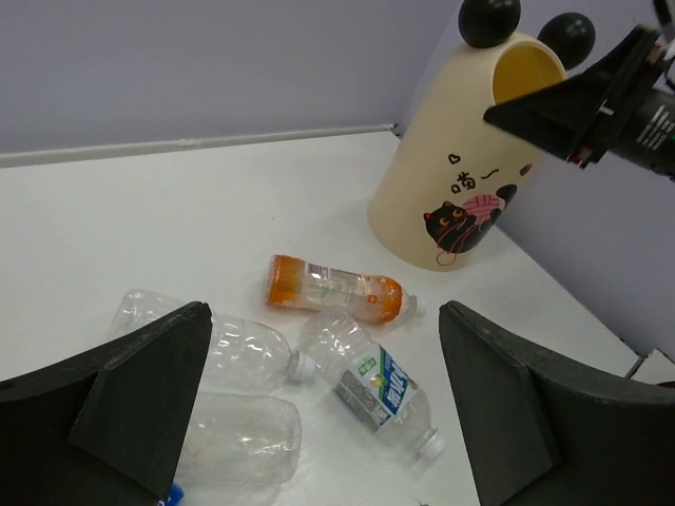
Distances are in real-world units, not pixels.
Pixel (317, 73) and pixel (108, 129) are 38.6 centimeters apart.
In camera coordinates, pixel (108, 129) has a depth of 63.4 centimeters.
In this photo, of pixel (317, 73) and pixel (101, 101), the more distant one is pixel (317, 73).
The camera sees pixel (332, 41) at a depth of 75.5 centimeters.
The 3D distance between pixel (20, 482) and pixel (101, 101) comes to 66.8 centimeters.
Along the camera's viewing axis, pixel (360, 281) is 52.9 centimeters out.
